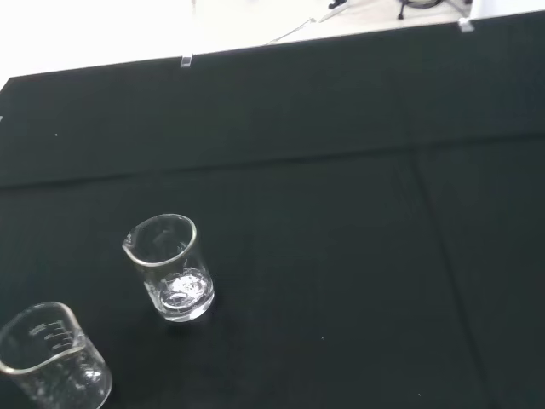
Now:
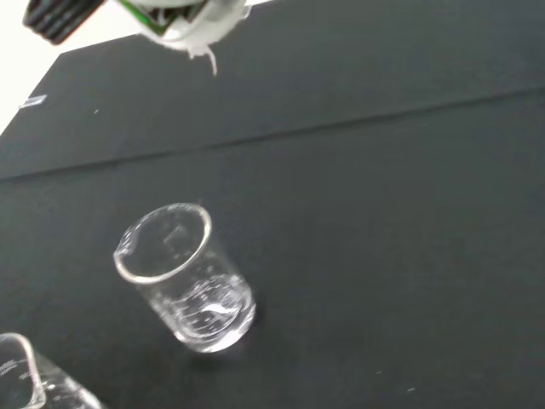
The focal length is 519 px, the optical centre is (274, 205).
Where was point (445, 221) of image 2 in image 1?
[344, 235]
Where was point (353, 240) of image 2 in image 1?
[283, 246]
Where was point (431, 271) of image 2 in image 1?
[335, 267]
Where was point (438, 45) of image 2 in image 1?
[340, 110]
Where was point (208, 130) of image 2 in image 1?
[164, 159]
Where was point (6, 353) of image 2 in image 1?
[42, 316]
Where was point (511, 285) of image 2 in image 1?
[384, 276]
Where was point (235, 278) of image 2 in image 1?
[203, 270]
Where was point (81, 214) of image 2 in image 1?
[57, 221]
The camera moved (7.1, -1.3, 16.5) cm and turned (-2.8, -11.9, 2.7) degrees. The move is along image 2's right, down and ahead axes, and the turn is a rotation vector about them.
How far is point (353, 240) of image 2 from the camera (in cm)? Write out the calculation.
In image 1: (283, 246)
Lens distortion: small
Corrected for the turn = (283, 246) rotated by (2.8, 11.9, -2.7) degrees = (394, 218)
Disparity in x = 394 - 353 = 41 px
Pixels from centre = 394 - 274 = 120 px
Depth = (focal length · move right - pixels from centre · move ahead) / disparity = (519 · 7.1 - 120 · 16.5) / 41 = (3684.9 - 1980) / 41 = 1704.9 / 41 = 41.6 cm
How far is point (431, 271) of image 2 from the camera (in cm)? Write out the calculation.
In image 1: (335, 267)
Lens distortion: small
Corrected for the turn = (335, 267) rotated by (2.8, 11.9, -2.7) degrees = (451, 238)
Disparity in y = 238 - 271 = -33 px
Pixels from centre = 238 - 205 = 33 px
Depth = (focal length · move down - pixels from centre · move ahead) / disparity = (519 · (-1.3) - 33 · 16.5) / (-33) = (-674.7 - 544.5) / (-33) = -1219.2 / (-33) = 36.9 cm
